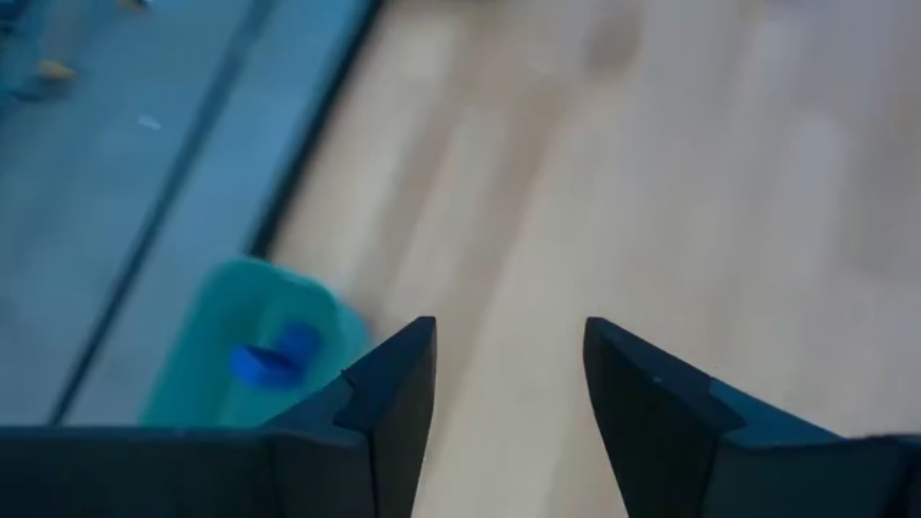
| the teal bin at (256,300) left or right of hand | left |
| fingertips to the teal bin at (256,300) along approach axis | 30.5 cm |
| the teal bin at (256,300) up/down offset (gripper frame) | down by 12.7 cm |
